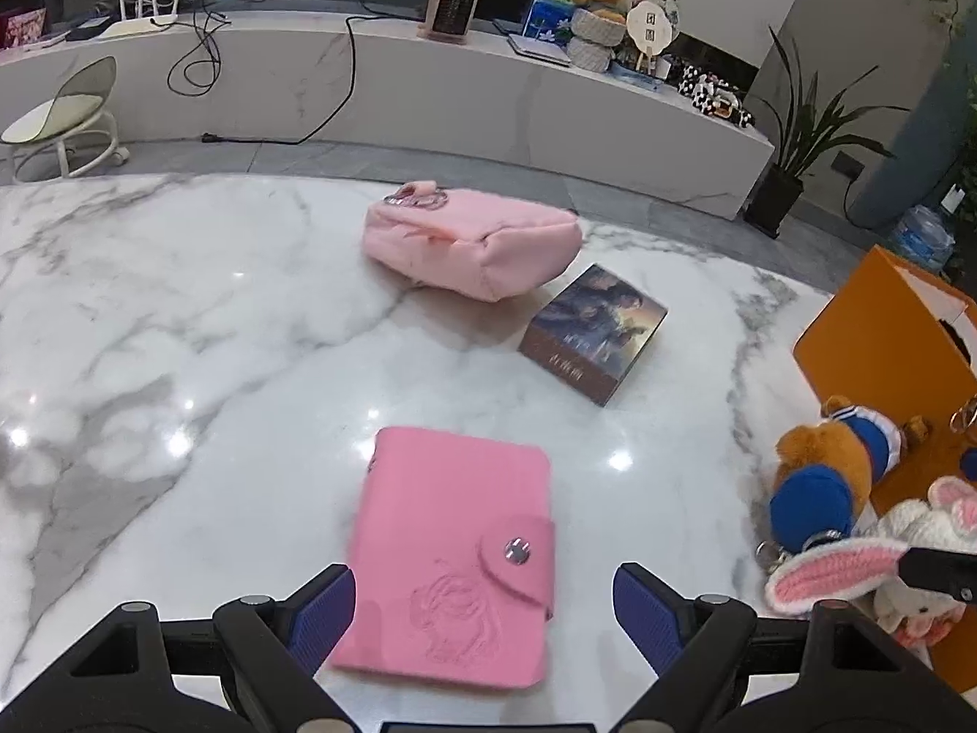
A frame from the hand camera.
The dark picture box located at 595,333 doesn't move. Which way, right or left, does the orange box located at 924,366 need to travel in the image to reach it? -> left
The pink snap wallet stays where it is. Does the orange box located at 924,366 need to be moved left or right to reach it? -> left
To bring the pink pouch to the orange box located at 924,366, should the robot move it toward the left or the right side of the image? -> right
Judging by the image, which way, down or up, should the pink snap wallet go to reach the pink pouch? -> up
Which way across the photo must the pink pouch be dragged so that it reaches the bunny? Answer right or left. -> right
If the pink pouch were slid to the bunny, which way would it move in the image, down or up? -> down
